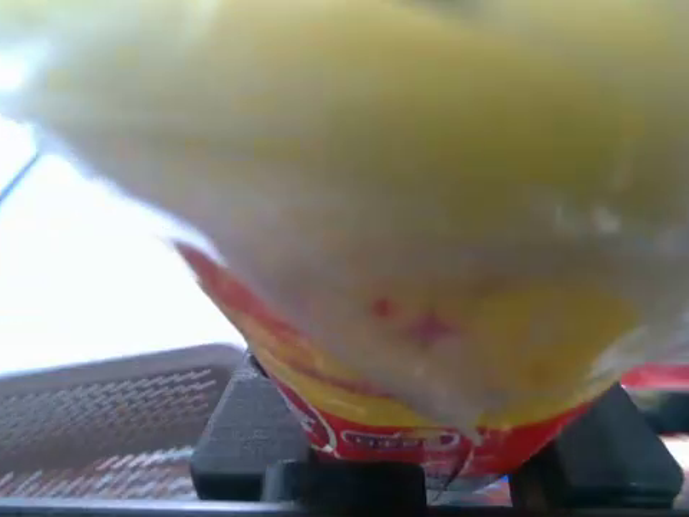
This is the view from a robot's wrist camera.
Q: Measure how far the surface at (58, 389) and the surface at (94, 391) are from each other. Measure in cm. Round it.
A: About 2cm.
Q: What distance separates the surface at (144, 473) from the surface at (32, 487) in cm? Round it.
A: About 8cm.
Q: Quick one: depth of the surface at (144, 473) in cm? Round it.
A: About 34cm.
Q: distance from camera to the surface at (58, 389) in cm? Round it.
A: About 32cm.
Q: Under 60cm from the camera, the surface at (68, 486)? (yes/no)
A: Yes.
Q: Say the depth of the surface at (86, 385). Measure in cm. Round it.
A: About 32cm.
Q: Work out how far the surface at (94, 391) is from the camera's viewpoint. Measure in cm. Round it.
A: About 32cm.
